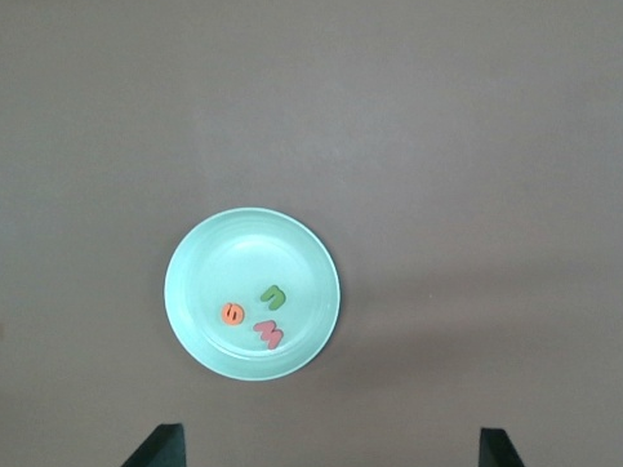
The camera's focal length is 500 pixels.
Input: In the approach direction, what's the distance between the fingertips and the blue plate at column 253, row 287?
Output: 422 mm from the fingertips.
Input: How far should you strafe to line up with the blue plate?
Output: Estimate: 121 mm to the left.
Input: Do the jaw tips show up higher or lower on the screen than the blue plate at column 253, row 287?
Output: The jaw tips are lower in the picture.
